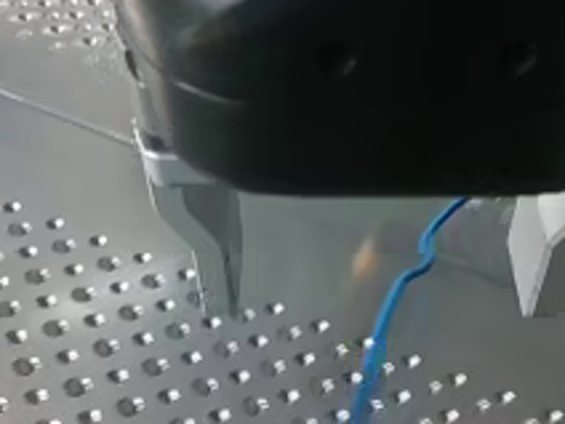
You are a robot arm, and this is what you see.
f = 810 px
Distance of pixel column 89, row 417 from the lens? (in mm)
279
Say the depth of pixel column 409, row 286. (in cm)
35.9
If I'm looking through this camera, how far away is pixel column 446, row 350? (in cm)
33.3
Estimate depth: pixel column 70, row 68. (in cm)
44.0
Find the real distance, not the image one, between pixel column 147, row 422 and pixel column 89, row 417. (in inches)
0.8
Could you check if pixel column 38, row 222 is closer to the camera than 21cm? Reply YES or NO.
NO.
